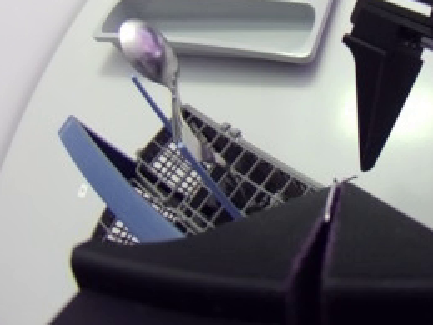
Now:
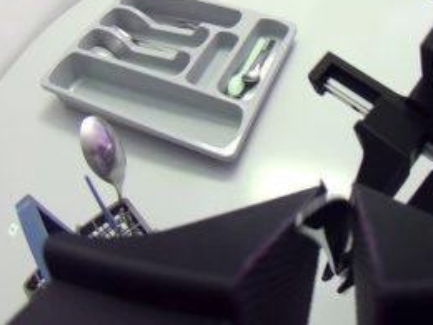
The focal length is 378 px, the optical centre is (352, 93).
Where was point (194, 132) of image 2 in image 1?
[264, 43]
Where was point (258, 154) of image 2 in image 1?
[339, 49]
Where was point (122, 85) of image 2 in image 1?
[181, 16]
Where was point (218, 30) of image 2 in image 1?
out of view
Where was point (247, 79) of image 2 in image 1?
out of view
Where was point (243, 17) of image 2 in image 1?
out of view
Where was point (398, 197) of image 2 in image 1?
out of view
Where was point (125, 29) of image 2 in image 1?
out of view
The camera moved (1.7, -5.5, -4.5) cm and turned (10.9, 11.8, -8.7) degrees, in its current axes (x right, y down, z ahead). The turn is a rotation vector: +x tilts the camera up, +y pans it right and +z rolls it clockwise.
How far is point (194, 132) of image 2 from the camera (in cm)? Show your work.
Match in image 1: (264, 43)
Lens distortion: too large to triangulate
Estimated depth ≈ 49.7 cm
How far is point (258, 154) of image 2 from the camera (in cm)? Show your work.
Match in image 1: (339, 49)
Lens distortion: small
Corrected for the turn = (339, 49) rotated by (-10.9, -11.8, 8.7) degrees = (261, 113)
Disparity in y = 113 − 154 = -41 px
Pixels from centre = 113 − 93 = 20 px
Depth = (focal length × move down − pixels from centre × move ahead) / disparity = (378 × (-5.5) − 20 × (-4.5)) / (-41) = (-2079 − (-90)) / (-41) = -1989 / (-41) = 48.5 cm
